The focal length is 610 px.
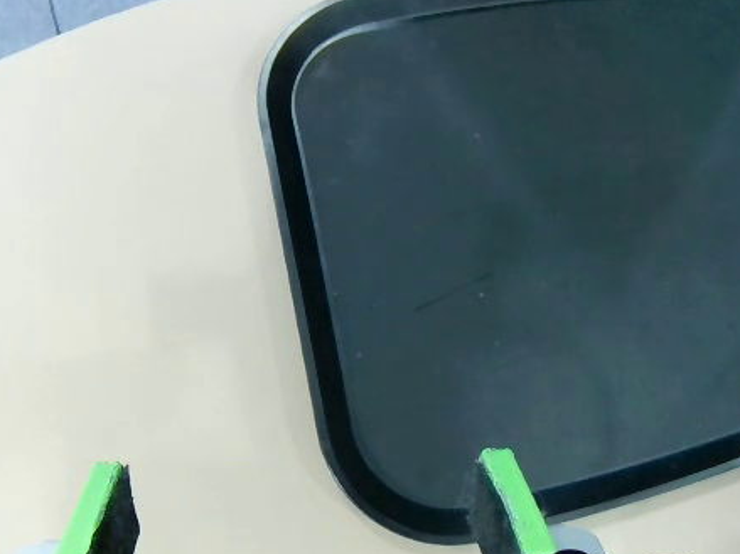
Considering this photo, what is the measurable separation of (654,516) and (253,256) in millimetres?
228

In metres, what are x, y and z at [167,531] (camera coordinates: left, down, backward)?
(0.093, 0.120, -0.258)

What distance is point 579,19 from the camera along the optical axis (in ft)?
0.96

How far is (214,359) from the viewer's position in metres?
0.27

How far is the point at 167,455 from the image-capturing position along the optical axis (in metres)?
0.26

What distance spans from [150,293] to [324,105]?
0.12 meters

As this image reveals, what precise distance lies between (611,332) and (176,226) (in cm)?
21.0

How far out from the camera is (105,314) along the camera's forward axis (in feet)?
0.90

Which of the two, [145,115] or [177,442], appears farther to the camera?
[145,115]

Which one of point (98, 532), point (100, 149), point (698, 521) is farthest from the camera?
point (100, 149)

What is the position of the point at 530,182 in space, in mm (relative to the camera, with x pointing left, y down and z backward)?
(-75, -44, -278)

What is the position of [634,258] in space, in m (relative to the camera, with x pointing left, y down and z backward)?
(-0.126, -0.010, -0.271)

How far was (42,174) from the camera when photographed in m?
0.29

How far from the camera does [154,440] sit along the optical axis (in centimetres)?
26.5

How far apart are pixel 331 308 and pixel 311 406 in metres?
0.04

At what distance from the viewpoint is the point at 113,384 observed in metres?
0.27

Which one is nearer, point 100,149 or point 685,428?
point 685,428

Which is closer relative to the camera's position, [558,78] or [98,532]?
[98,532]

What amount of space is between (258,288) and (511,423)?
129 mm

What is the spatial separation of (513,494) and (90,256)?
0.788 feet

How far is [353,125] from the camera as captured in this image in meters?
0.28

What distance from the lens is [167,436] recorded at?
0.870 ft

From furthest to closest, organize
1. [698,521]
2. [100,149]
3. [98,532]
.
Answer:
1. [100,149]
2. [698,521]
3. [98,532]
